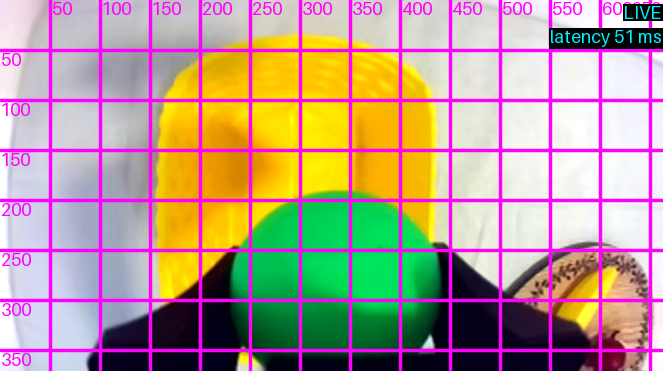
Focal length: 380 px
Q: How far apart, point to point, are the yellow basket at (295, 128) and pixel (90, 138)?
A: roughly 22cm
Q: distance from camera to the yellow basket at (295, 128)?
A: roughly 35cm
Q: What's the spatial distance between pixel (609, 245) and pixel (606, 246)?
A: roughly 2cm
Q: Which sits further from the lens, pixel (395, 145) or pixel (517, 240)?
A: pixel (517, 240)
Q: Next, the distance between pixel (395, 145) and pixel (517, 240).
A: roughly 19cm
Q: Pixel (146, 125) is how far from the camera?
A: roughly 34cm
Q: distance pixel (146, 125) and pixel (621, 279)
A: roughly 59cm
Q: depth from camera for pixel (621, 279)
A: roughly 38cm
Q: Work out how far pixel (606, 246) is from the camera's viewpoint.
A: roughly 37cm
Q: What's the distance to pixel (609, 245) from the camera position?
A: roughly 39cm
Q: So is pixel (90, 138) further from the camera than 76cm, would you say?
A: no
